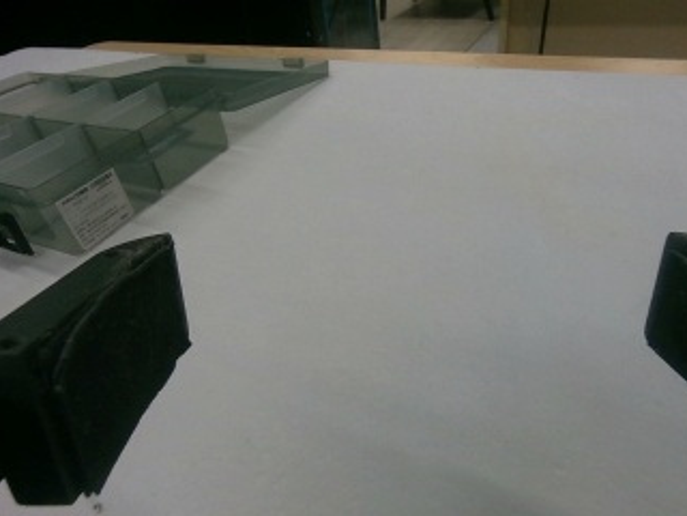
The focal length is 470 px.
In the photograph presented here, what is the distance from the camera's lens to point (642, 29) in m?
1.16

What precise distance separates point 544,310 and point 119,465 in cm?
15.5

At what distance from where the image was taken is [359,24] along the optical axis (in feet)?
6.17

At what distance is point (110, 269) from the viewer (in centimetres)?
7.6

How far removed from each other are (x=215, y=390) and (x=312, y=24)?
1.62m

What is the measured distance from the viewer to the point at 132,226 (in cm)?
26.5

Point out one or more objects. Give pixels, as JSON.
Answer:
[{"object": "smoky clear compartment box", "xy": [65, 138]}]

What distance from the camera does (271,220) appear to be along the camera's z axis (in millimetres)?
250

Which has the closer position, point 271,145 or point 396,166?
point 396,166

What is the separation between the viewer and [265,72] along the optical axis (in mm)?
427

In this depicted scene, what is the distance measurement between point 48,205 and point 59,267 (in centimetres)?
3.4

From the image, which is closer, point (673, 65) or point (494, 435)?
point (494, 435)

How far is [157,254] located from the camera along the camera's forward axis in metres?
0.08

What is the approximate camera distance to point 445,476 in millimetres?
133

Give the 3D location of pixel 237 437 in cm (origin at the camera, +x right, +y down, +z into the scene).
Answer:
(-3.4, 5.8, 15.5)

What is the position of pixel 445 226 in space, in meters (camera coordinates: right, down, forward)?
(0.049, -0.015, 0.220)

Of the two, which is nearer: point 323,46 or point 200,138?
point 200,138

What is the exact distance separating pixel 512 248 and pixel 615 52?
134.7 centimetres
